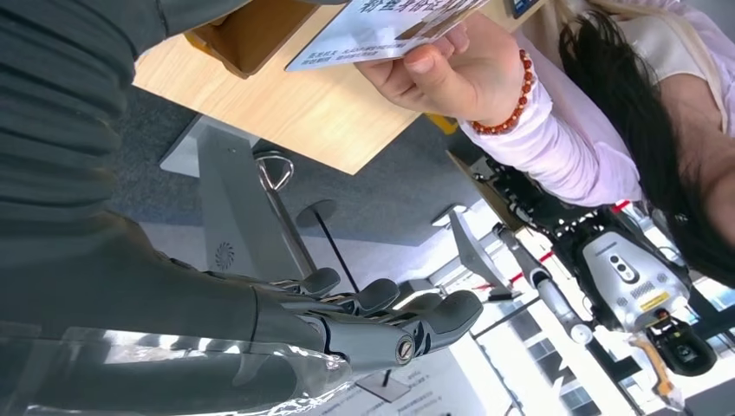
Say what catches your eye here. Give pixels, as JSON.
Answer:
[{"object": "card", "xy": [390, 25]}]

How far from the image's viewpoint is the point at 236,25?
27.1cm

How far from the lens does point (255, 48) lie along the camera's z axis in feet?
0.894
